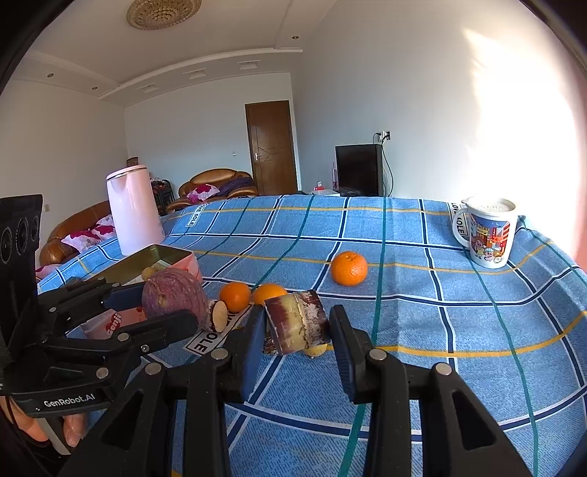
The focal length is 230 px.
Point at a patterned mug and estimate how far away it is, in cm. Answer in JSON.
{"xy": [486, 239], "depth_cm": 24.5}
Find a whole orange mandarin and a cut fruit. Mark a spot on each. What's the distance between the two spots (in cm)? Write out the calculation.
Whole orange mandarin: at (349, 267), depth ≈ 26.6 cm
Cut fruit: at (298, 321), depth ≈ 10.8 cm
Difference in the image plane ≈ 6.5 cm
Depth difference = 26.6 - 10.8 = 15.8 cm
Total distance = √(difference in the image plane² + depth difference²) = √(6.5² + 15.8²) = 17.1 cm
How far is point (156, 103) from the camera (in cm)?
309.0
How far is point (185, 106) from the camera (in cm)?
331.1
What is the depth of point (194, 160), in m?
3.788
